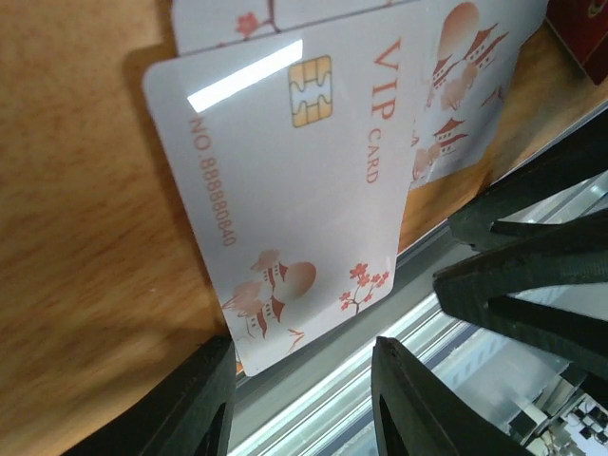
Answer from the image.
[request] Pulled directly away from the camera, would the metal rail seen at [313, 417] lead the way ahead of the white VIP card seen at [285, 190]?
[reply] yes
[request] Reading the image line by line, starting at the top like a page of text, which of the white VIP card seen at [285, 190] or the metal rail seen at [313, 417] comes later?
[reply] the metal rail
